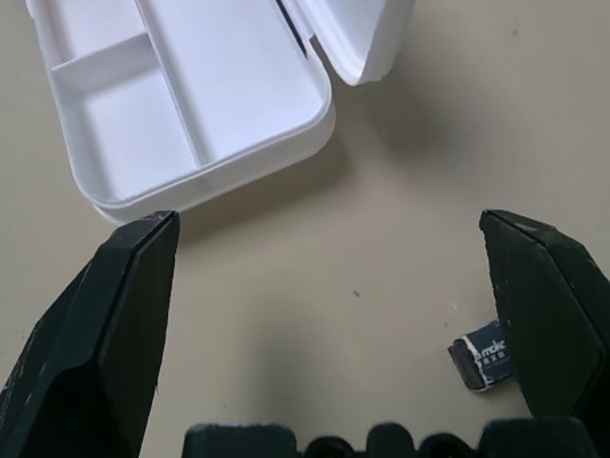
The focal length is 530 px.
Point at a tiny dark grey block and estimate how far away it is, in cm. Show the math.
Location: (483, 358)
Edge pixels: (471, 332), (496, 383)
Size in the image = sqrt((496 - 471)^2 + (383 - 332)^2) = 57 px
Actual size ≈ 1.5 cm
Depth = focal length * actual size / size in the image = 530 * 1.5 / 57 = 13.9 cm
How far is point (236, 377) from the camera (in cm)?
16.0
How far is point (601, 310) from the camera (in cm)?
8.2
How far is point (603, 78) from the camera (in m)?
0.200
